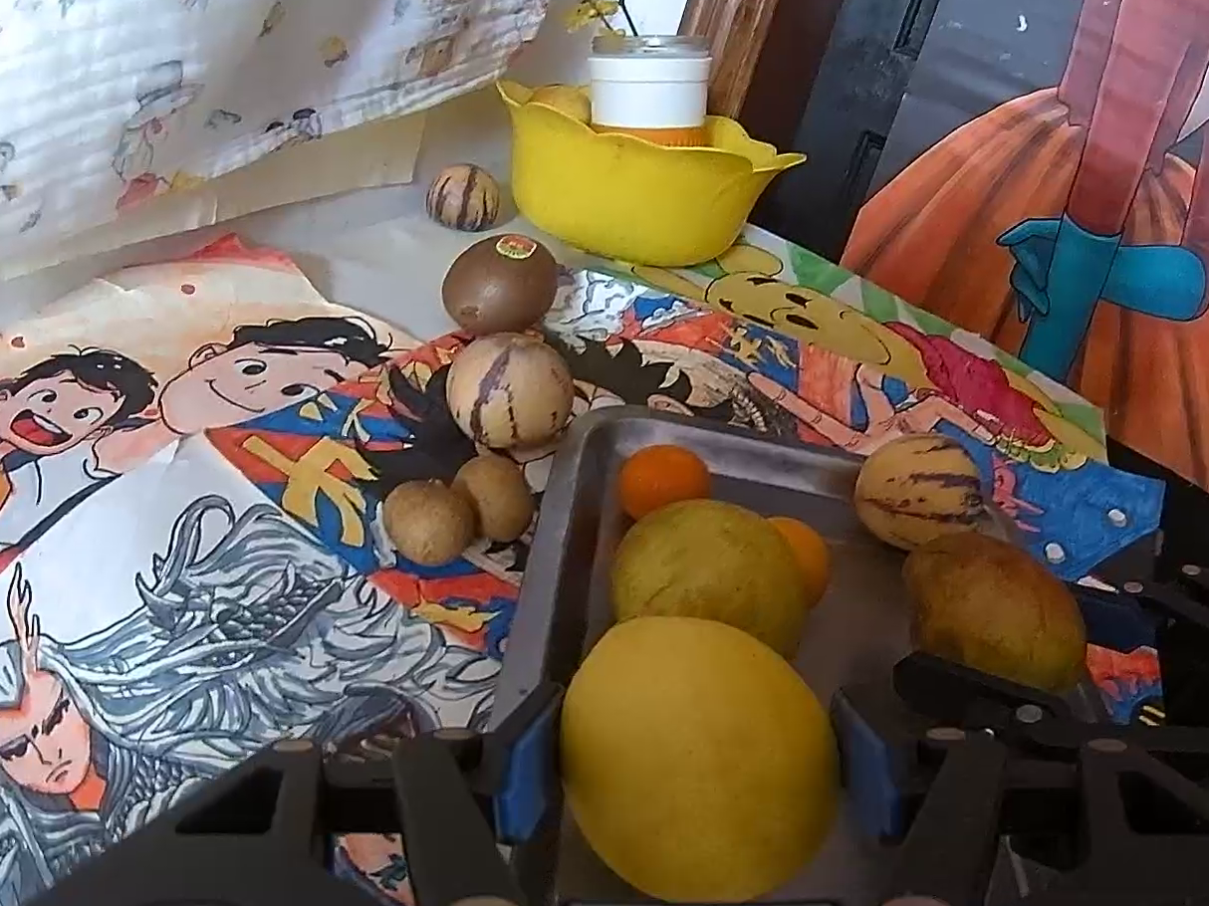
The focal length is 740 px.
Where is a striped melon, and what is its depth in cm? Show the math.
Location: (510, 405)
Edge pixels: (445, 393), (574, 393)
Size in pixels = 574 − 445 = 129 px
Real size ≈ 5.0 cm
Distance = focal length × real size ÷ size in pixels = 740 × 5.0 ÷ 129 = 28.7 cm
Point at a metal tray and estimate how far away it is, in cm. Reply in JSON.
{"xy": [555, 550], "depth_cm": 22.9}
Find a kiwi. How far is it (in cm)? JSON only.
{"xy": [500, 286], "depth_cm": 32.8}
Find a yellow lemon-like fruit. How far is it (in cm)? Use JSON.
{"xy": [699, 759], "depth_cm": 11.4}
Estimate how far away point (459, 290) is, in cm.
32.9
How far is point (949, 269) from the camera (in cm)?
77.7
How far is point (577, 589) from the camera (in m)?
0.226
